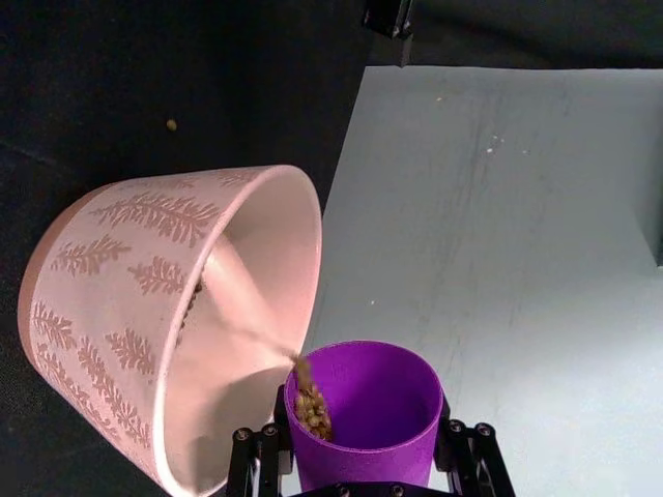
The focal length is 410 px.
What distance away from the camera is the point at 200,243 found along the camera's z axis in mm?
118

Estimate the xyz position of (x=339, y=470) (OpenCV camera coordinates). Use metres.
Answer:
(0.003, 0.067, 0.122)

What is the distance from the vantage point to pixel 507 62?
0.67 metres

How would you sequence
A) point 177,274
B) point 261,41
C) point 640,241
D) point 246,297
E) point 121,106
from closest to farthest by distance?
1. point 177,274
2. point 121,106
3. point 246,297
4. point 261,41
5. point 640,241

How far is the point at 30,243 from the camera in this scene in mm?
150

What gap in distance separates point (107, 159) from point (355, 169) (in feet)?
2.08

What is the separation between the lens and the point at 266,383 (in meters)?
0.22

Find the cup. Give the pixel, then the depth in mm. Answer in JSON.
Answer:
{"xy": [379, 415], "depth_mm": 164}

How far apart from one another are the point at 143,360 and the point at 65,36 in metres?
0.12

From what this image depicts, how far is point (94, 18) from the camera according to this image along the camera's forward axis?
6.05 inches

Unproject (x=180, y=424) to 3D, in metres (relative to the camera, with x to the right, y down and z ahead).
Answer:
(-0.066, 0.078, 0.180)

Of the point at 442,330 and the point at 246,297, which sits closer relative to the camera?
the point at 246,297

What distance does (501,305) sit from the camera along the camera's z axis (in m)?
0.68

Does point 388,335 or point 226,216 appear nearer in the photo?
point 226,216

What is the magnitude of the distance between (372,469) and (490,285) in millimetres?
628

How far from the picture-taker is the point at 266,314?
9.02 inches

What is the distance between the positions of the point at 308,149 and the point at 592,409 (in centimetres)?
60.0

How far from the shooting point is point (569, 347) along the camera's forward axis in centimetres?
64.9
